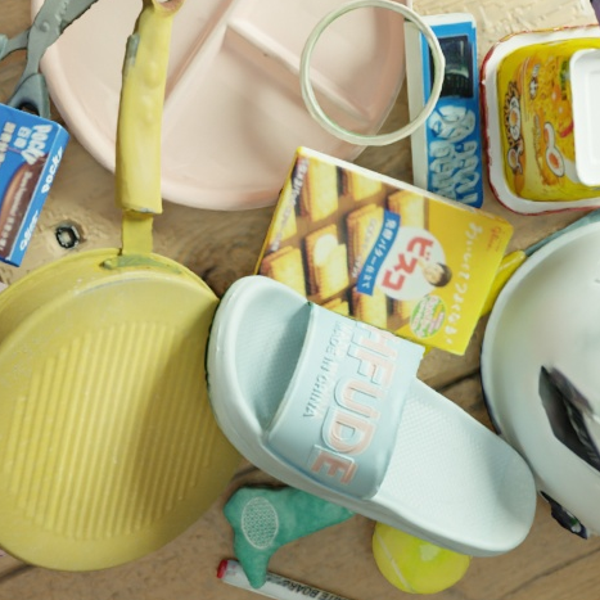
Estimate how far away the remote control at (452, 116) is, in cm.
73.6
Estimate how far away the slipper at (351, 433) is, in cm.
69.4
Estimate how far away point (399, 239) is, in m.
0.70
